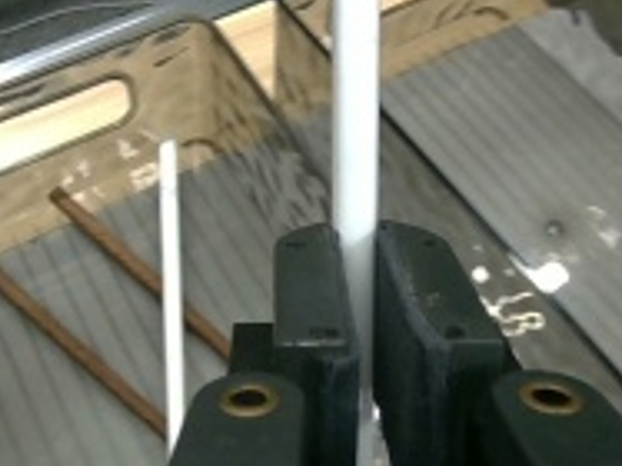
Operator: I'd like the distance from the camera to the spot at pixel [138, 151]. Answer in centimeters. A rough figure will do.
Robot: 32 cm
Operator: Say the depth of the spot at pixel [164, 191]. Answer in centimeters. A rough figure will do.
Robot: 31 cm
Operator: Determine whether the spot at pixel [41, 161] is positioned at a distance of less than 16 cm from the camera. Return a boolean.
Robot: False
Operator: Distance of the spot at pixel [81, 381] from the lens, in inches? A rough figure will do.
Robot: 11 in
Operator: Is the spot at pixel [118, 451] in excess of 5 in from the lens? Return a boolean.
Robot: True
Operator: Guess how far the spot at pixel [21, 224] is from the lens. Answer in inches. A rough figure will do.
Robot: 12 in
